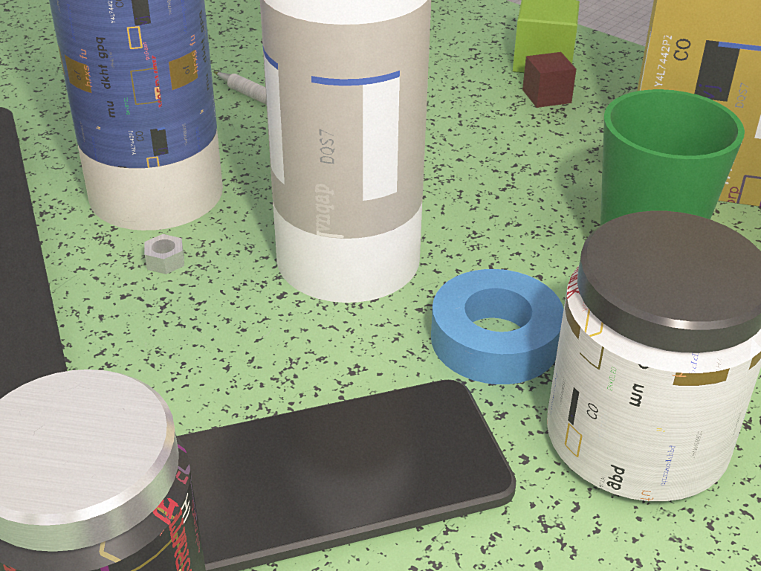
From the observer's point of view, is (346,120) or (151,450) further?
(346,120)

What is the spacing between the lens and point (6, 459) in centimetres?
29.1

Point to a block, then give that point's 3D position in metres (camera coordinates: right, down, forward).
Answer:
[545,30], at (0.110, -0.170, 0.700)

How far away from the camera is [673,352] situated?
38.2cm

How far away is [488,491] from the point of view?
1.395 ft

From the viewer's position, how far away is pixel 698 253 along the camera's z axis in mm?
403

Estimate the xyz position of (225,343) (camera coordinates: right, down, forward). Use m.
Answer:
(-0.074, 0.028, 0.505)

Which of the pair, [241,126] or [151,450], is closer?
[151,450]

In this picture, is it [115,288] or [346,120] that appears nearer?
[346,120]

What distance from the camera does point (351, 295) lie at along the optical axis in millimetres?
527

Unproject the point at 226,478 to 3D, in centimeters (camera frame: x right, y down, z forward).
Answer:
(-6.3, 7.9, 42.9)

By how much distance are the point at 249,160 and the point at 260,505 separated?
0.886 feet

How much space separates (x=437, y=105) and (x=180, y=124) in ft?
0.67

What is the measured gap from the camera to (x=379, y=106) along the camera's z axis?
0.46 metres

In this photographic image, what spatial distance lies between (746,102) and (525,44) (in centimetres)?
18.7

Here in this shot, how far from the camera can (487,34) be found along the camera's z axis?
770 millimetres

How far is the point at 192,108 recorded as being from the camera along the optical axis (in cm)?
54.6

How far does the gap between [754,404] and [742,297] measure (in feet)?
0.37
